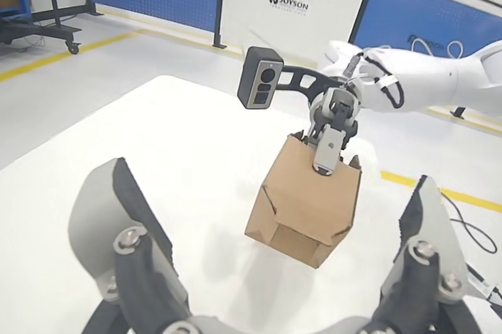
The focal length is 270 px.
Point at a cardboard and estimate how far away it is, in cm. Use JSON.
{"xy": [302, 214], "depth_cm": 22.3}
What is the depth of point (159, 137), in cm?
49.2
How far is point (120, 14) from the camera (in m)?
3.01
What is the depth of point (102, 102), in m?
1.60
